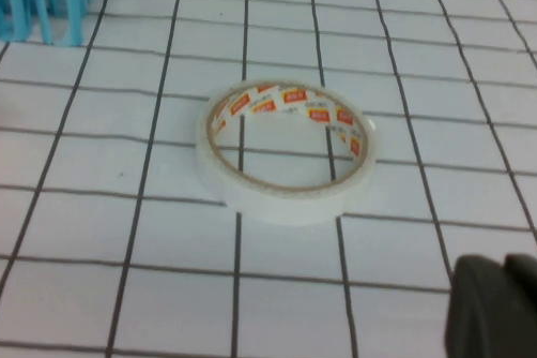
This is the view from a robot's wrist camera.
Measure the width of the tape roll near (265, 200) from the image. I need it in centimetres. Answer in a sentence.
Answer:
The breadth of the tape roll near (265, 200) is about 9.7 centimetres.
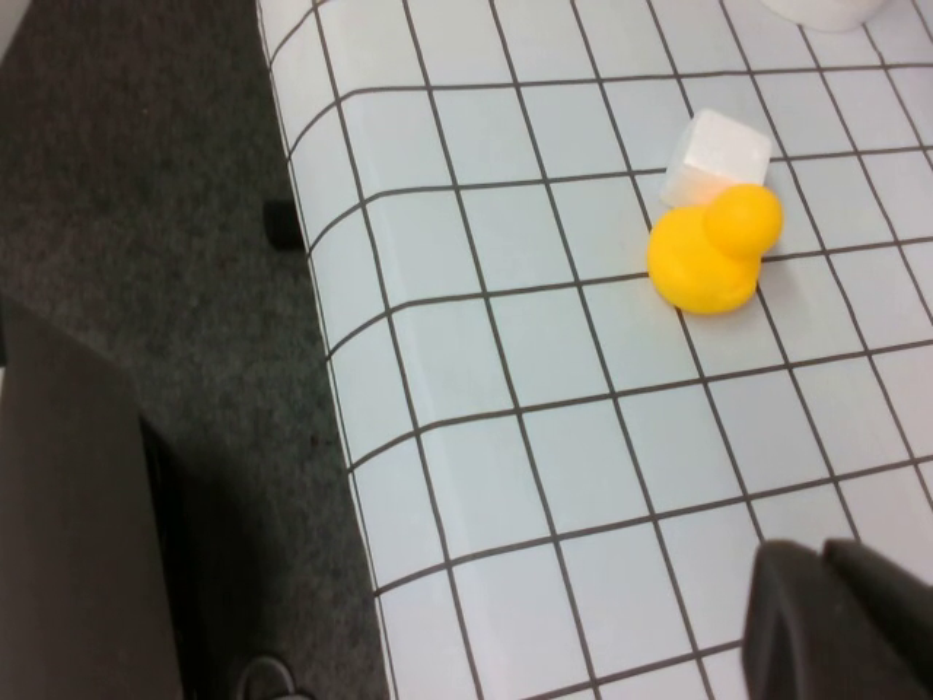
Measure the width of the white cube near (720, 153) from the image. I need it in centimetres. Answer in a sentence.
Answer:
The breadth of the white cube near (720, 153) is about 3.6 centimetres.
